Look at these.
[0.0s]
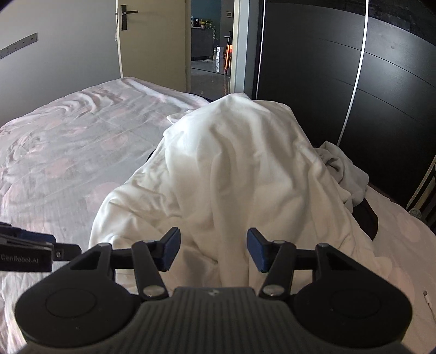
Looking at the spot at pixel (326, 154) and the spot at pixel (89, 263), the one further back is the spot at pixel (326, 154).
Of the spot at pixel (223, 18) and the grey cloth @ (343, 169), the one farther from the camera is the spot at pixel (223, 18).
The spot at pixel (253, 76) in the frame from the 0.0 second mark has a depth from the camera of 1537 mm.
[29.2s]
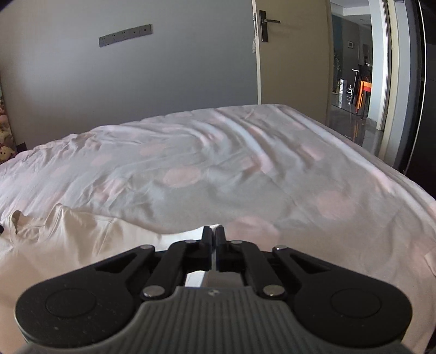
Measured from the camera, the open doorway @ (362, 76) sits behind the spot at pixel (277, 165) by 2176 mm.
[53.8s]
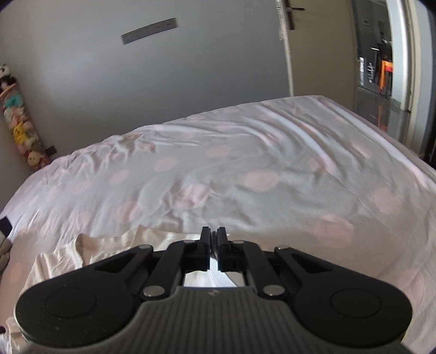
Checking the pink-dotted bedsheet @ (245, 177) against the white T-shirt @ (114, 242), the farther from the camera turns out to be the pink-dotted bedsheet.
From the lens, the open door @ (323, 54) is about 1206 mm away.
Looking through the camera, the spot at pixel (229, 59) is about 1327 mm away.
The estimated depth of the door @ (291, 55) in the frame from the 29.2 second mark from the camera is 1266 mm.
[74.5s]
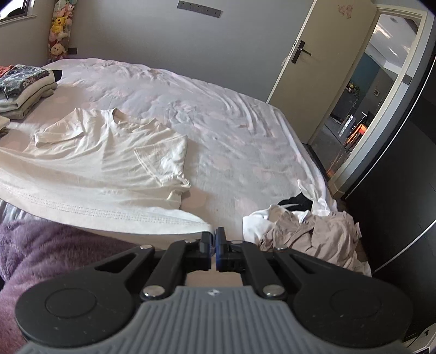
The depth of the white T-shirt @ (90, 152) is 490 mm.
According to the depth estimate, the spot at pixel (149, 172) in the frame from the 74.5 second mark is 514 mm from the camera.
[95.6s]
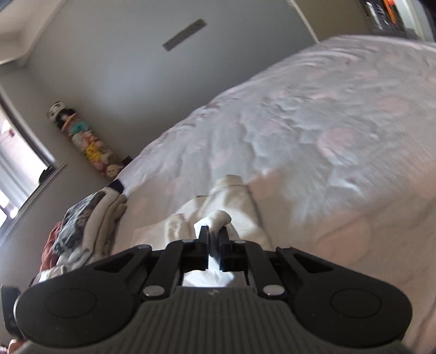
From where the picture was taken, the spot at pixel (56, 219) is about 1390 mm away.
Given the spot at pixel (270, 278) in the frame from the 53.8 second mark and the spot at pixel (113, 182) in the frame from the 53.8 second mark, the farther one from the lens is the spot at pixel (113, 182) in the frame from the 53.8 second mark.
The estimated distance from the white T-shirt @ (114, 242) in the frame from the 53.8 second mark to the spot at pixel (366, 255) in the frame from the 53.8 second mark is 449 mm.
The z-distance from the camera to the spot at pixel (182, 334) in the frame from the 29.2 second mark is 39 mm.
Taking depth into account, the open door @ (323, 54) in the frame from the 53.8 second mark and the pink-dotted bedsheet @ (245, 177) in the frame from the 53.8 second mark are 1493 mm apart.
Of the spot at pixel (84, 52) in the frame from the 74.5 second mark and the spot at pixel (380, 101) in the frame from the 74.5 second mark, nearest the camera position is the spot at pixel (84, 52) in the frame from the 74.5 second mark.
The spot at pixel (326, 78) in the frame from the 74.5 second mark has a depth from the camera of 1727 mm.
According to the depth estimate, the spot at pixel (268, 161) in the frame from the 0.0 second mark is 209 mm from the camera.
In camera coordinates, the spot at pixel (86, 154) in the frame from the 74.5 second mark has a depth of 478 mm.
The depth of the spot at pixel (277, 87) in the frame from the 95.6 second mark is 638 mm.
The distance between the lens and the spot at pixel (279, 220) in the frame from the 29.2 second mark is 269 mm.
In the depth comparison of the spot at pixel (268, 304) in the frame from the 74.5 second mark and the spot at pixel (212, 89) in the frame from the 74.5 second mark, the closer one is the spot at pixel (268, 304) in the frame from the 74.5 second mark.
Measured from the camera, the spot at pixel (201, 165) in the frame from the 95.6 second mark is 554 mm away.
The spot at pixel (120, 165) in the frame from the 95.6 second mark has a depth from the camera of 2147 mm.
